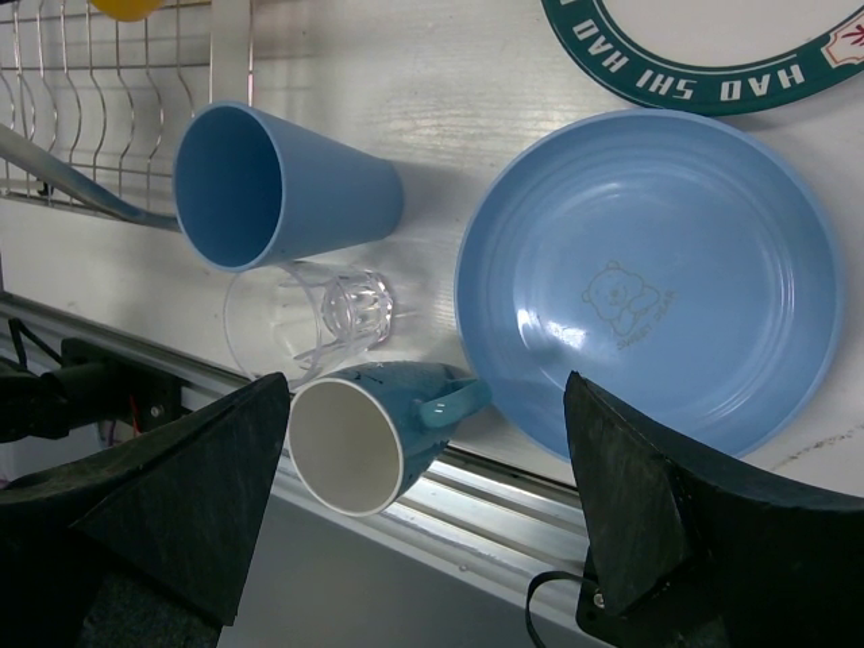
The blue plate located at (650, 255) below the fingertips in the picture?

no

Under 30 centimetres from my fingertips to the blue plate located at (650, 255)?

yes

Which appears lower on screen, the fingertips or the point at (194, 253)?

the fingertips

